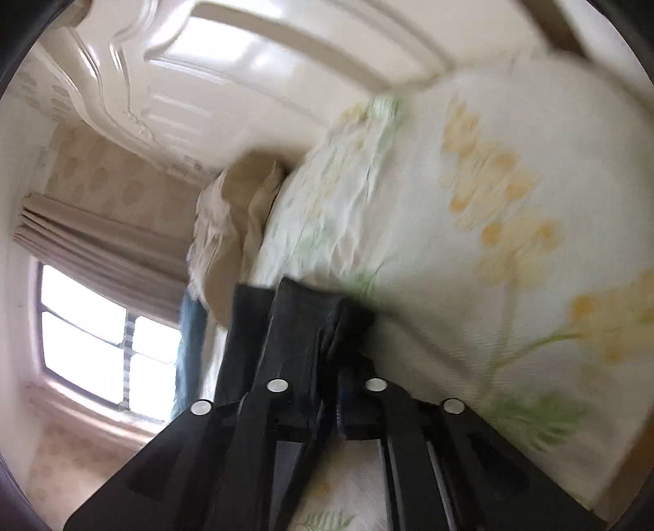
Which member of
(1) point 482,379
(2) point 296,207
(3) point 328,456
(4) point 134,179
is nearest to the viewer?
(1) point 482,379

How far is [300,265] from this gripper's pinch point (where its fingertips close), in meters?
0.14

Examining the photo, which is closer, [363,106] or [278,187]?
[363,106]

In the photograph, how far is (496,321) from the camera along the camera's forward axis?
75 millimetres

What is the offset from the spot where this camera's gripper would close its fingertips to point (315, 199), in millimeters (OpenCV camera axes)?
(-17, -124, 154)

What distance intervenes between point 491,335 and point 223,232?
0.53 metres

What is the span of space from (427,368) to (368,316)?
0.152 ft

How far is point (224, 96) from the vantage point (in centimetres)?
30.5

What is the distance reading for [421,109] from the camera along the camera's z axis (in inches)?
6.10

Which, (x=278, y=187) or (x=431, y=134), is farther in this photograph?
(x=278, y=187)

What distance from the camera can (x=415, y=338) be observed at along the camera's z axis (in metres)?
0.11

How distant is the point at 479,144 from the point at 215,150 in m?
0.65

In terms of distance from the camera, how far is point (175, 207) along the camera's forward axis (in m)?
1.43

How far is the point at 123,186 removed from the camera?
1.26 m

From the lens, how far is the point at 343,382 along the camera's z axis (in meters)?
0.09

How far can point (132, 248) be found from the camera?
134.5cm

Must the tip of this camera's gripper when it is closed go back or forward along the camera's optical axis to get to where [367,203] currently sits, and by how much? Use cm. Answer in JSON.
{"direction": "forward", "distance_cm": 5.4}

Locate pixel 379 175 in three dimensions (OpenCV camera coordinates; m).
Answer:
(0.038, -0.077, 0.180)

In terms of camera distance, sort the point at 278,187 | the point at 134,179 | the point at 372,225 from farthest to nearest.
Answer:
the point at 134,179 → the point at 278,187 → the point at 372,225

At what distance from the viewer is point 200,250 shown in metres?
0.64

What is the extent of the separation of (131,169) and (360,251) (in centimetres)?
193.6

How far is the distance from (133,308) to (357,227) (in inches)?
70.46

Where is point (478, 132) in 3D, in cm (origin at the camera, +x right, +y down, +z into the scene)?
(8.1, -7.8, 10.4)

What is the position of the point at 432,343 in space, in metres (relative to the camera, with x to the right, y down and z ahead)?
(0.044, 0.029, 0.099)

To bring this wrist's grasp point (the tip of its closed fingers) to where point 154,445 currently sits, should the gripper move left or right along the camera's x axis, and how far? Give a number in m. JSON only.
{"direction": "left", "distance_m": 0.051}

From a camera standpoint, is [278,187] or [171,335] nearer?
[278,187]

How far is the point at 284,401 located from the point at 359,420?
25 mm
